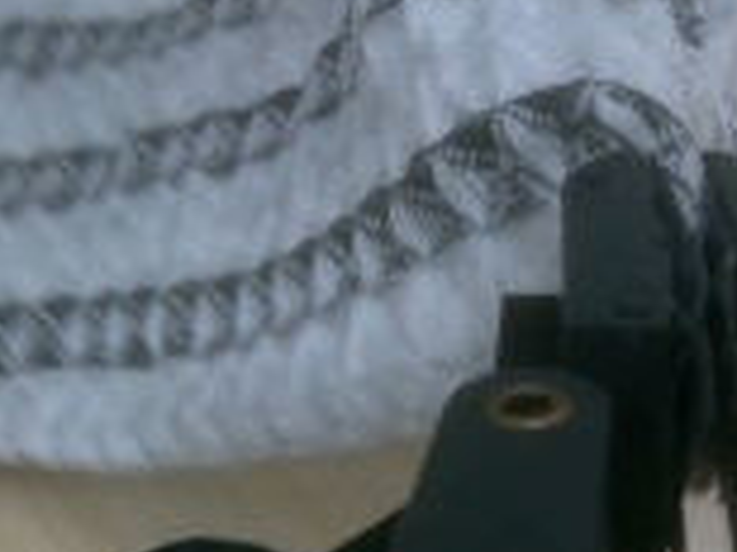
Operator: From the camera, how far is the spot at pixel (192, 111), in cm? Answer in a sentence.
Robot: From where the picture was taken, the spot at pixel (192, 111) is about 22.2 centimeters away.
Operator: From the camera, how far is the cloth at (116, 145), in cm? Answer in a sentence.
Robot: From where the picture was taken, the cloth at (116, 145) is about 22.4 centimeters away.
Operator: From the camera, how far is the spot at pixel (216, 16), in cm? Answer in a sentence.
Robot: From where the picture was taken, the spot at pixel (216, 16) is about 23.0 centimeters away.
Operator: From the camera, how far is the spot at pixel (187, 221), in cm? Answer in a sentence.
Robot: From where the picture was taken, the spot at pixel (187, 221) is about 21.0 centimeters away.
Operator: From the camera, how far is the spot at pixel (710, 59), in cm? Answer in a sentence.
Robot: From where the picture was taken, the spot at pixel (710, 59) is about 10.3 centimeters away.
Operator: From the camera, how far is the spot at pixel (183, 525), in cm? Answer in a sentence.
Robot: From where the picture was taken, the spot at pixel (183, 525) is about 18.7 centimeters away.
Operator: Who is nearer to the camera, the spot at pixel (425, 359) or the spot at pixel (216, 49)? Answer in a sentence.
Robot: Looking at the spot at pixel (425, 359) and the spot at pixel (216, 49), the camera sits closer to the spot at pixel (425, 359).
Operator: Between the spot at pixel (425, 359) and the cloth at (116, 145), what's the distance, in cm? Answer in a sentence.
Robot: Going straight from the spot at pixel (425, 359) to the cloth at (116, 145) covers 13.6 centimeters.
